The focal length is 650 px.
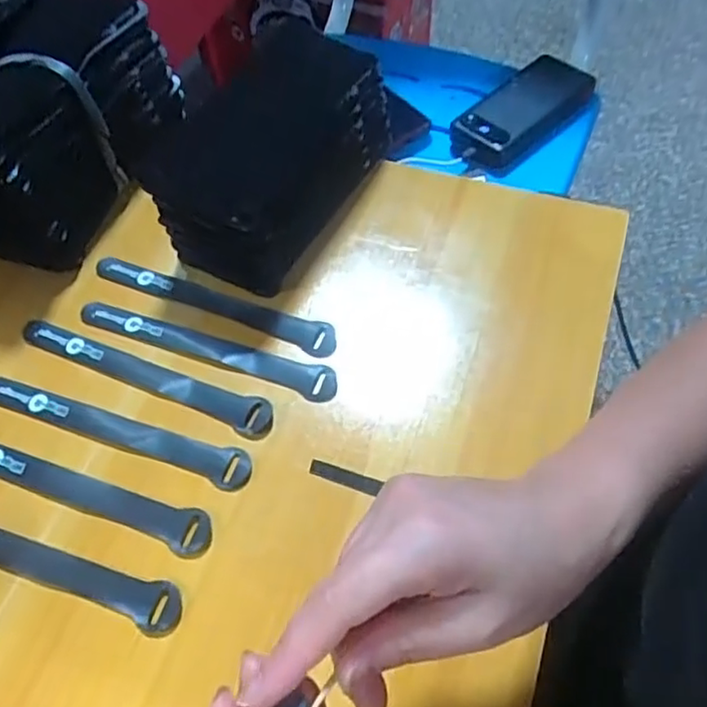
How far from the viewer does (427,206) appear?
21.51 inches

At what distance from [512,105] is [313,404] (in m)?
0.465

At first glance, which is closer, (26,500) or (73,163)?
(26,500)

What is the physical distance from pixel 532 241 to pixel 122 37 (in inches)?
14.77

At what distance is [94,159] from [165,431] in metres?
0.240

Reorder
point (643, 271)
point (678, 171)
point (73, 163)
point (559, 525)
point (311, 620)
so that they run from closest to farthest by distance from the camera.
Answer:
point (311, 620), point (559, 525), point (73, 163), point (643, 271), point (678, 171)

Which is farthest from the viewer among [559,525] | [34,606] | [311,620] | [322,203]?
[322,203]

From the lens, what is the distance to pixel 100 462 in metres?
0.430

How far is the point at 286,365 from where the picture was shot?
459 mm

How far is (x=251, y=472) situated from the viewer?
418 mm

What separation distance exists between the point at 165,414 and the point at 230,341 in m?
0.070

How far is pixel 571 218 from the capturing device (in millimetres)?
543

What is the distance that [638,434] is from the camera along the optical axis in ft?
1.003

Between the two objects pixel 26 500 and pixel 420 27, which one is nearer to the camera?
pixel 26 500

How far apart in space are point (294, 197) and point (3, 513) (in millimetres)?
317

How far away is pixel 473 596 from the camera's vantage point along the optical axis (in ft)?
0.758

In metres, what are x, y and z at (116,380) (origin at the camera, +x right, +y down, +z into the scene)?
(-0.169, 0.020, 0.466)

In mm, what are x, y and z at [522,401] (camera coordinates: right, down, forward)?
(117, 33, 451)

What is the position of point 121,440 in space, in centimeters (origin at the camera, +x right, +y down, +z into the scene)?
(-15.6, 5.9, 43.9)

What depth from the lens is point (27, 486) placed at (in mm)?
428

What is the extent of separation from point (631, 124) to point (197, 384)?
1625mm

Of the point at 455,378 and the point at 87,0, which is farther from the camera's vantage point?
the point at 87,0

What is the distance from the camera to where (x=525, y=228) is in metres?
0.530
